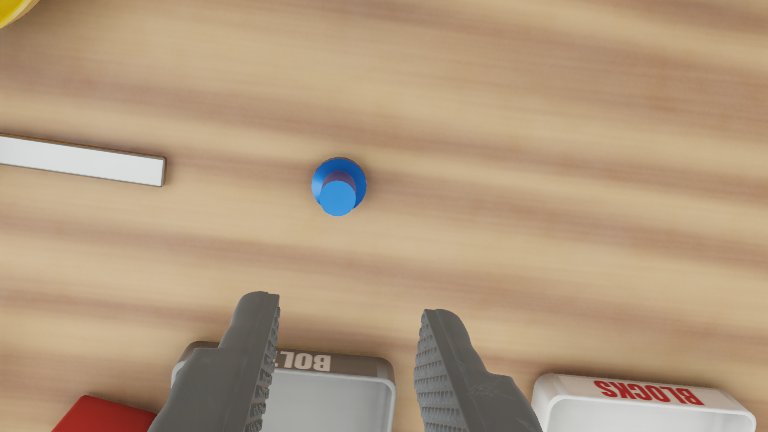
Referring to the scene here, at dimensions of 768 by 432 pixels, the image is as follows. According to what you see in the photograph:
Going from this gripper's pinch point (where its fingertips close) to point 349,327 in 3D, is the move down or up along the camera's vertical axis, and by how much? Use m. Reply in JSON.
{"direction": "down", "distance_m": 0.033}

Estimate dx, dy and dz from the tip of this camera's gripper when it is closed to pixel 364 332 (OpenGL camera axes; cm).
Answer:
(-0.1, -3.6, -22.4)

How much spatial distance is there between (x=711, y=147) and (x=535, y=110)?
111 millimetres

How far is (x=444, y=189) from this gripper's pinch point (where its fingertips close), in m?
0.220

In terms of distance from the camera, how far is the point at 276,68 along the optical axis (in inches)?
15.52

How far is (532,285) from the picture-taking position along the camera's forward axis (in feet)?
1.402

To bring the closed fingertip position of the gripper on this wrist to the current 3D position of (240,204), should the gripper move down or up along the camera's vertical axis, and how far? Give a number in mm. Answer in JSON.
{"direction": "up", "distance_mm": 43}

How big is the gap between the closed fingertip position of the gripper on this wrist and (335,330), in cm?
22.6

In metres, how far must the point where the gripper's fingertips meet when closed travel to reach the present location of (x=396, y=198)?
0.214

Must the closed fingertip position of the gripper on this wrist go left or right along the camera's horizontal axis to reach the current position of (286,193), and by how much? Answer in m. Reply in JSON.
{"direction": "left", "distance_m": 0.047}

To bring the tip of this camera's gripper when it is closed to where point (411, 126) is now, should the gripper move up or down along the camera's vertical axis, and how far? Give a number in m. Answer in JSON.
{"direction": "up", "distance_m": 0.089}

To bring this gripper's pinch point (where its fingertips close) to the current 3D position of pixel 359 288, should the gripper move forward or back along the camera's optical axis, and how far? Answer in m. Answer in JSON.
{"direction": "forward", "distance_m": 0.218}

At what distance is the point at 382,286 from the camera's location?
0.423 metres

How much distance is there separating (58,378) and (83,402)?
25mm

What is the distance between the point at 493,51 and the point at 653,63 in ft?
0.313

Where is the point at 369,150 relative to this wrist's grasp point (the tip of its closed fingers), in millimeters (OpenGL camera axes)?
(2, 75, -201)

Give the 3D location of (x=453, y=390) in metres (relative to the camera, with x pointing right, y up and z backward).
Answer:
(0.015, -0.038, -0.151)

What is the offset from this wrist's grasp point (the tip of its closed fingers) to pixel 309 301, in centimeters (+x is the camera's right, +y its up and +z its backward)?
(-3.5, -1.6, -21.8)

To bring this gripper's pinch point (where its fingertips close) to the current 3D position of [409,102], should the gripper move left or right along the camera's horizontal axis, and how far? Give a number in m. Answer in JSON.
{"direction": "right", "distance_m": 0.026}

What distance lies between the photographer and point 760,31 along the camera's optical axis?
1.320ft
